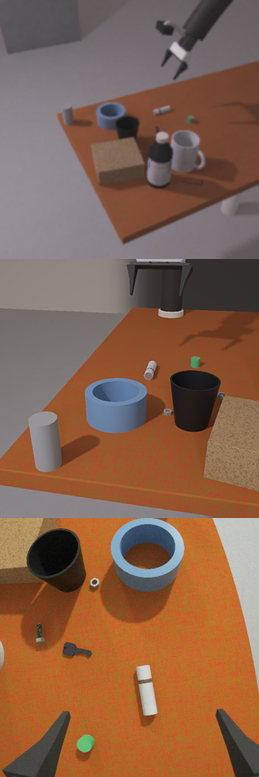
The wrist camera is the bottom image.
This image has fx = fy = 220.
The camera's distance to the bolt seen at [40, 634] comes out to 31.3 centimeters.
Taking depth into account, the key seen at [74, 650] and the cup seen at [57, 558] are 14.3 centimeters apart.
Seen from the camera, the cup seen at [57, 558] lies at a depth of 31.3 centimeters.
Weighing the cap seen at [85, 743] against the nut seen at [93, 581] for camera distance, the nearer is the cap.
Pixel [115, 685] lies at roughly 30.4 centimeters from the camera.
